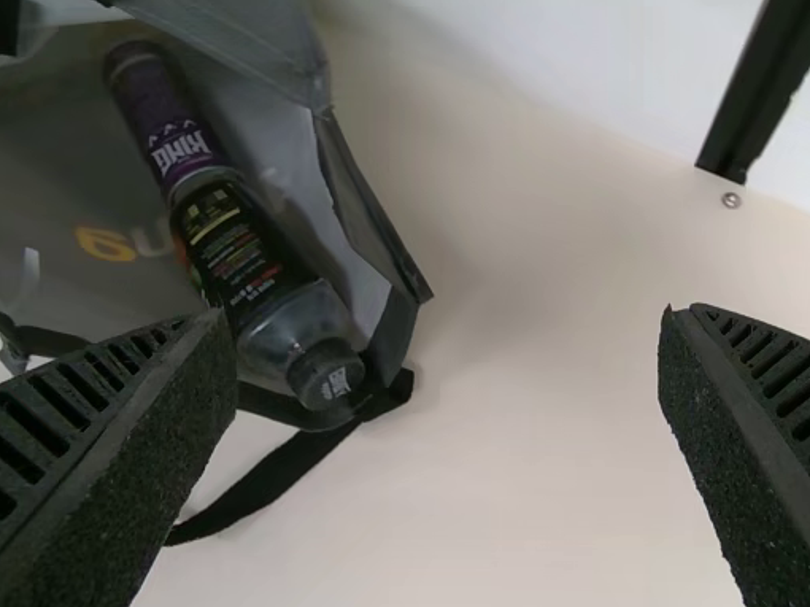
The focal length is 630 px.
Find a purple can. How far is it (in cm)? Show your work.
Position in the image: (178, 142)
Opposite edges: (131, 131), (195, 99)
Apparent size = sqrt((195 - 131)^2 + (131 - 99)^2) = 72 px
Physical size: about 5.0 cm
Depth = focal length * physical size / apparent size = 630 * 5.0 / 72 = 43.8 cm
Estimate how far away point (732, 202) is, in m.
0.471
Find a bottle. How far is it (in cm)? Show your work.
Position in the image: (288, 317)
Opposite edges: (186, 264), (264, 212)
Apparent size = sqrt((264 - 186)^2 + (264 - 212)^2) = 94 px
Physical size: about 5.6 cm
Depth = focal length * physical size / apparent size = 630 * 5.6 / 94 = 37.5 cm
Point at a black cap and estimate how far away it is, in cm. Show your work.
Position in the image: (323, 377)
Opposite edges: (302, 405), (360, 360)
Apparent size = sqrt((360 - 302)^2 + (405 - 360)^2) = 73 px
Physical size: about 4.0 cm
Depth = focal length * physical size / apparent size = 630 * 4.0 / 73 = 34.5 cm
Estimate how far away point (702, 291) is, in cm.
43.3
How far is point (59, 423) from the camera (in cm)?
7.9
